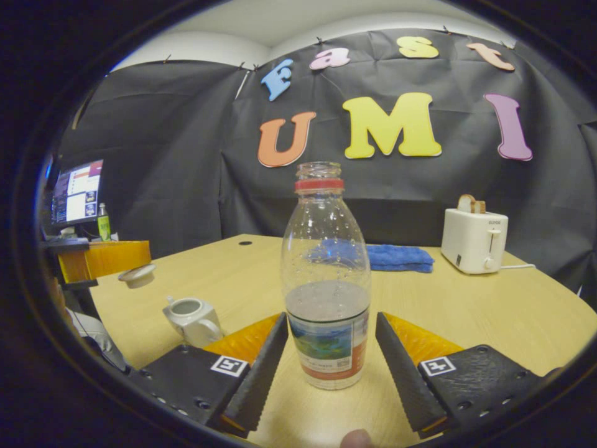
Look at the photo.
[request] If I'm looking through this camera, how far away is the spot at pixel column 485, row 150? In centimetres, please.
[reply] 38.6 cm.
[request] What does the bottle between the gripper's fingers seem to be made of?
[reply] Clear plastic
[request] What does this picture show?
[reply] A two-fingered gripper is positioned around a clear bottle on a wooden table, with a cup, a blue cloth and a toaster nearby and colorful letters on a black backdrop.
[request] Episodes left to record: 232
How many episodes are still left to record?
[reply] There are 232 episodes left to record.
